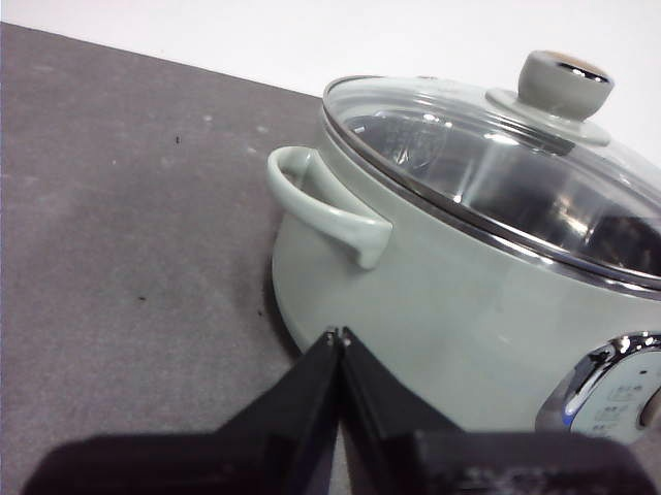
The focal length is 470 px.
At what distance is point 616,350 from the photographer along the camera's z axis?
19.4cm

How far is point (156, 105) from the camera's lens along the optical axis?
54.5 cm

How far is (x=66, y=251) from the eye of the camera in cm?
30.6

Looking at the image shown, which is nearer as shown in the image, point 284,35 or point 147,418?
point 147,418

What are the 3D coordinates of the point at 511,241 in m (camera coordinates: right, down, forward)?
(0.066, -0.002, 0.178)

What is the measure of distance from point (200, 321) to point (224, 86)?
1.545ft

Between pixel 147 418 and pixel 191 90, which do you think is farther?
pixel 191 90

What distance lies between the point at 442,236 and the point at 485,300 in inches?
1.25

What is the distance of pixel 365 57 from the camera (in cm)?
75.0

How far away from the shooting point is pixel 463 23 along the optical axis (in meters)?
0.75

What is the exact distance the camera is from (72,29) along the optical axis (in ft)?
2.13

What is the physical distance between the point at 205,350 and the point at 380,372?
0.641 feet

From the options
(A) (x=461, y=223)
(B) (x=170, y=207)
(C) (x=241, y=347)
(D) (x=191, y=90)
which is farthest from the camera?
(D) (x=191, y=90)

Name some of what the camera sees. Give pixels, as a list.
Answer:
- side handle (325, 201)

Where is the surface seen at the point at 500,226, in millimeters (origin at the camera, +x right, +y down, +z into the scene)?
(61, -8, 177)

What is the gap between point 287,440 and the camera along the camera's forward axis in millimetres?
70

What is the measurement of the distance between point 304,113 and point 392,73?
202 millimetres

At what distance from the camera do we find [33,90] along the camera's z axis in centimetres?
48.9
